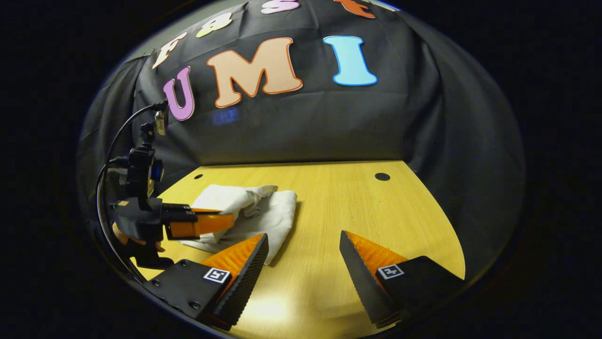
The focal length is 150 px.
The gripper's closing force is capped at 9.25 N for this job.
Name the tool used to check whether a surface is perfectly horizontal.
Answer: A spirit level
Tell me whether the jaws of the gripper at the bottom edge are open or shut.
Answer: Open
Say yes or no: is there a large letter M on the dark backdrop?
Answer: Yes
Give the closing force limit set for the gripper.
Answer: 9.25 N
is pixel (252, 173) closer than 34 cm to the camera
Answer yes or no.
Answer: no
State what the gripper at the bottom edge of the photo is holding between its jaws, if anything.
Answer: Nothing
